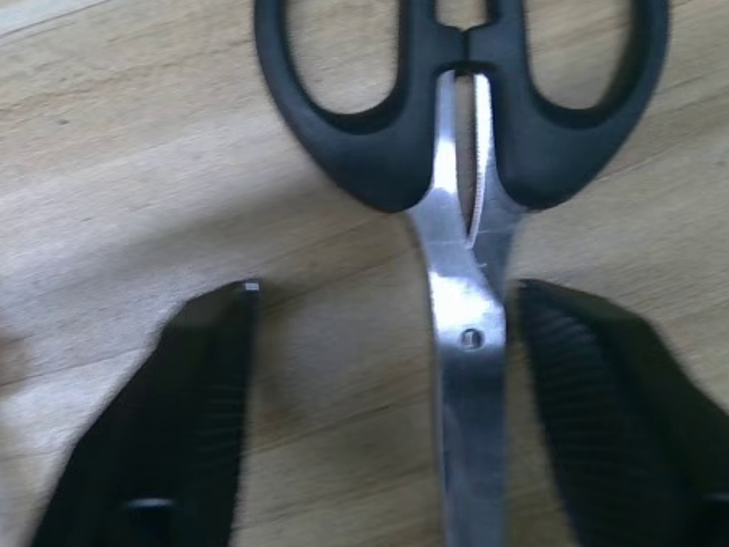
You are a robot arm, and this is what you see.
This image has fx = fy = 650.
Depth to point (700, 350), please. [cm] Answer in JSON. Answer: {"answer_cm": 11.3}
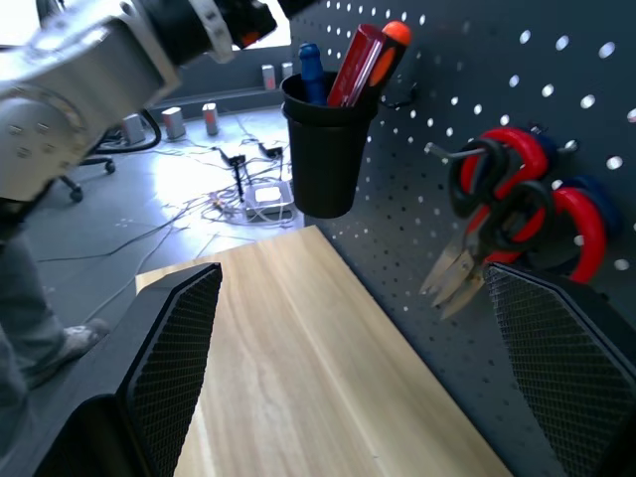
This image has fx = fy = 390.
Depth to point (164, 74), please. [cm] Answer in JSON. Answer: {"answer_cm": 22.1}
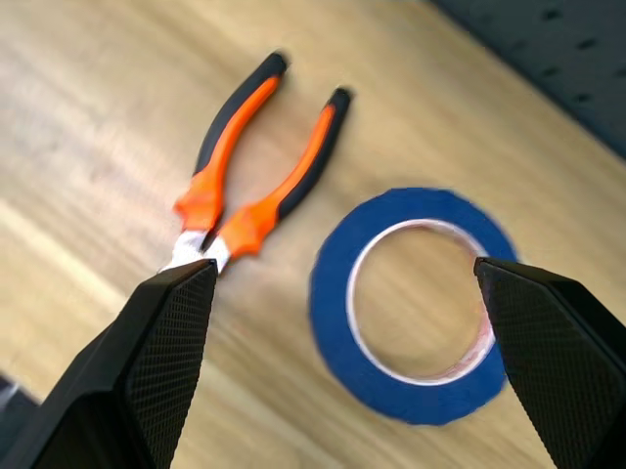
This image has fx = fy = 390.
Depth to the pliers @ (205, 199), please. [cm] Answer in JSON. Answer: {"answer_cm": 17.7}
